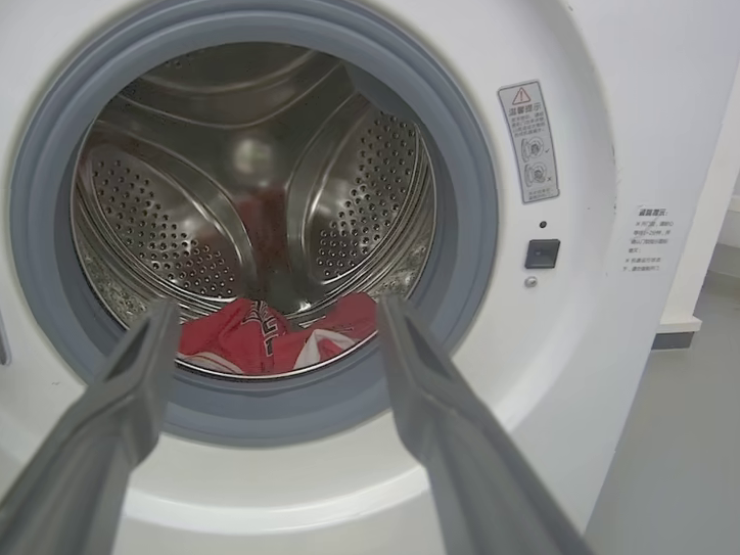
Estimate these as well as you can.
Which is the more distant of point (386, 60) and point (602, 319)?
point (602, 319)
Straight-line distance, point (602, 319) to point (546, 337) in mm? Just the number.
42
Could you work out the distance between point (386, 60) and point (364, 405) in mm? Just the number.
262
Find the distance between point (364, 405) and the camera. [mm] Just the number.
421
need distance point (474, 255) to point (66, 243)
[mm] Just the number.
300
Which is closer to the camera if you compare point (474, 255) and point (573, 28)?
point (573, 28)
